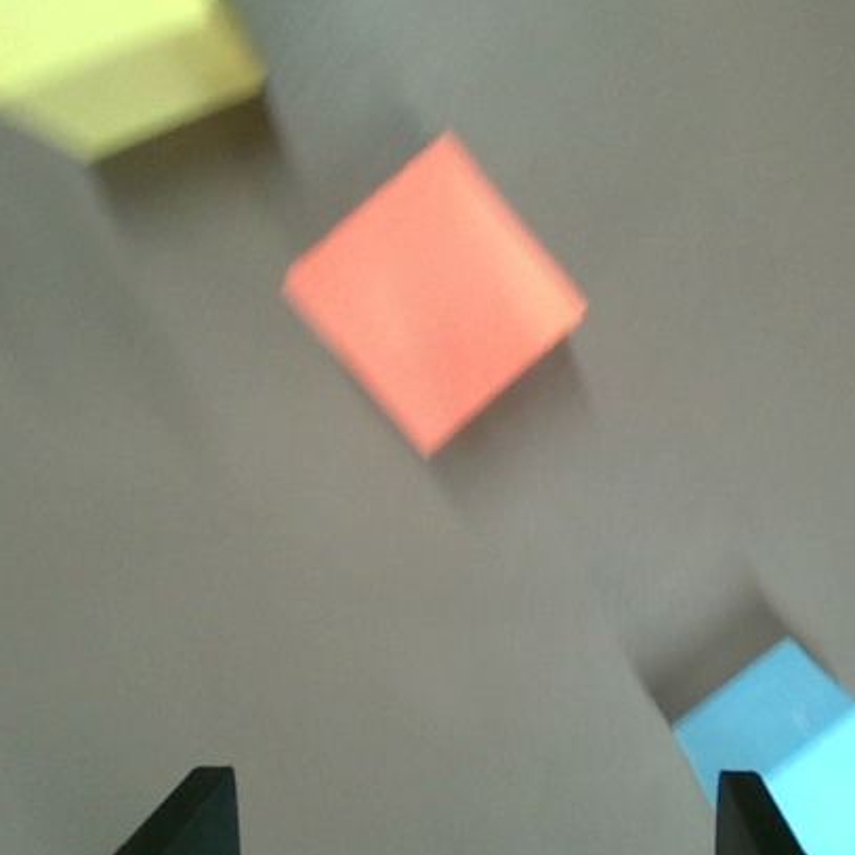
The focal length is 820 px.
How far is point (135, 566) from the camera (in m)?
0.29
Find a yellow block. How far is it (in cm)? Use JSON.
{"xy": [93, 74], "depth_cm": 21.5}
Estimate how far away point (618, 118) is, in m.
0.28
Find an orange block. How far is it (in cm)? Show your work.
Pixel: (429, 290)
Endpoints: (360, 206), (511, 380)
Apparent span = sqrt((511 - 360)^2 + (380 - 206)^2) = 230 px
Physical span ≈ 6.2 cm
Depth = focal length * physical span / apparent span = 820 * 6.2 / 230 = 22.1 cm
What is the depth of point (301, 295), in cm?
22.3
